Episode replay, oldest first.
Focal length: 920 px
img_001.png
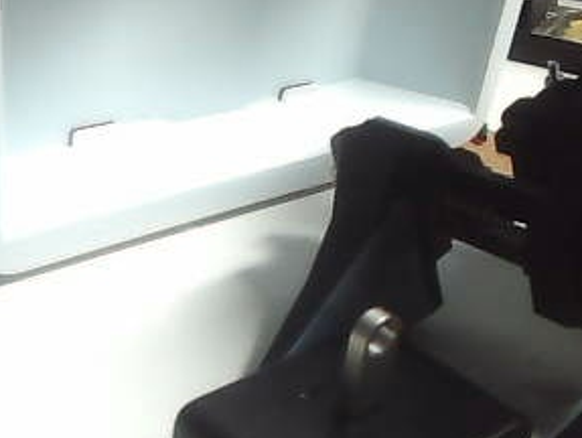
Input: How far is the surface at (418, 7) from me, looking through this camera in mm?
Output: 391 millimeters
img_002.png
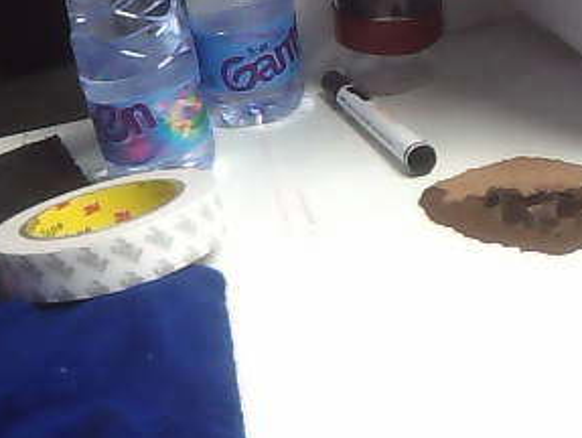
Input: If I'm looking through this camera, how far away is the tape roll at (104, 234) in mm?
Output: 410 millimeters
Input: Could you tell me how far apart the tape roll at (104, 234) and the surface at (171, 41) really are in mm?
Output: 141 millimeters
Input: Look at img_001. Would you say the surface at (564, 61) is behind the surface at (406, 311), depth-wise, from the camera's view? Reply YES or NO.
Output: YES
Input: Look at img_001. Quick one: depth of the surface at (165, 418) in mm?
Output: 239 millimeters
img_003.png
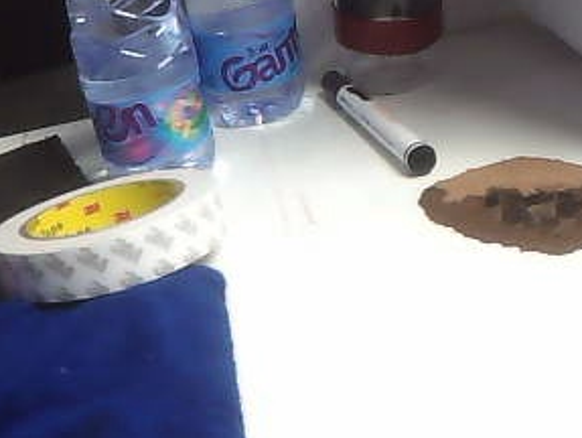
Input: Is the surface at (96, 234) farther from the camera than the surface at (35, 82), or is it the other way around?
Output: the surface at (35, 82)
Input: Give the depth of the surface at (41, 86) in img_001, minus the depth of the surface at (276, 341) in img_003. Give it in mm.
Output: -76 millimeters
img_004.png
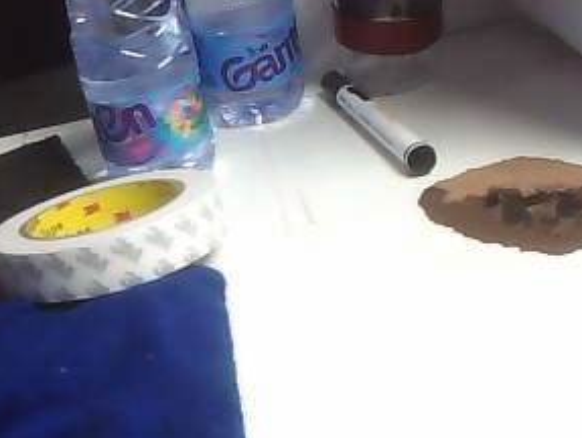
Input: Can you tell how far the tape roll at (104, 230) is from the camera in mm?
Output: 416 millimeters
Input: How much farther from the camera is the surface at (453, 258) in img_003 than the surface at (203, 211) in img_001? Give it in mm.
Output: 93 millimeters
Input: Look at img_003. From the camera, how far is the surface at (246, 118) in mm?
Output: 581 millimeters
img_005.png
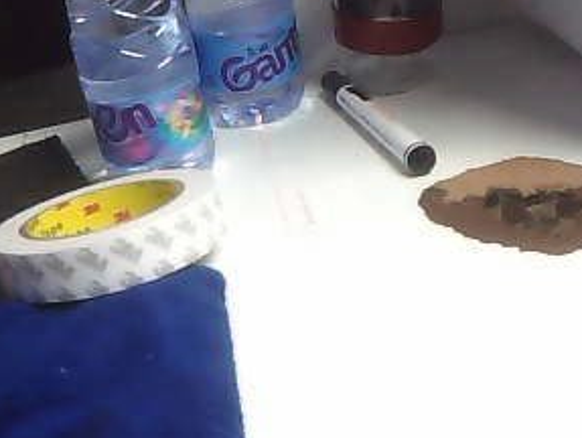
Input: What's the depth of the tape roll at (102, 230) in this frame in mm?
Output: 402 millimeters
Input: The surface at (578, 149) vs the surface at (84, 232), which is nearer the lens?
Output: the surface at (84, 232)
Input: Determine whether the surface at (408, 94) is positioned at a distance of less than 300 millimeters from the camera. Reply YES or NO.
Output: NO
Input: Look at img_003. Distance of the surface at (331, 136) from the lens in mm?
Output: 548 millimeters
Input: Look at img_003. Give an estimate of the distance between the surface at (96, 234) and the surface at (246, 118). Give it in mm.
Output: 194 millimeters
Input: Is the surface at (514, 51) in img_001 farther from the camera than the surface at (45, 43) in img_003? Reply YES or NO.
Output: NO
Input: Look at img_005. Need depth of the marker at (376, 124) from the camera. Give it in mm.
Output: 521 millimeters
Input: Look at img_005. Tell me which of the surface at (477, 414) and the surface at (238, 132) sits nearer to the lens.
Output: the surface at (477, 414)
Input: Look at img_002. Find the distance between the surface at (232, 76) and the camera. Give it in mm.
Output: 568 millimeters
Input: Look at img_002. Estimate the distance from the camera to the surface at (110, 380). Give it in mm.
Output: 354 millimeters
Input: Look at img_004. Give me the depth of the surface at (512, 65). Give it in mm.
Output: 595 millimeters
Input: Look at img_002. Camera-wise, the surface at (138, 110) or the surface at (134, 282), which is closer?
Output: the surface at (134, 282)
